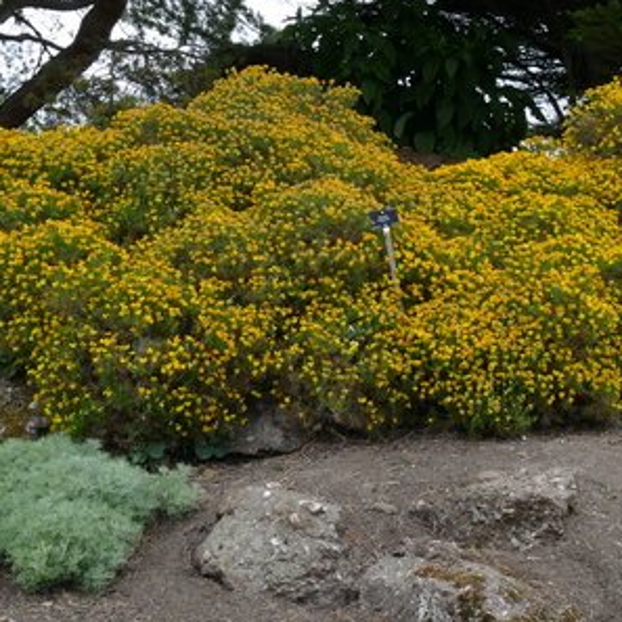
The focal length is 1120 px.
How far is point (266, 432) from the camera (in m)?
4.703
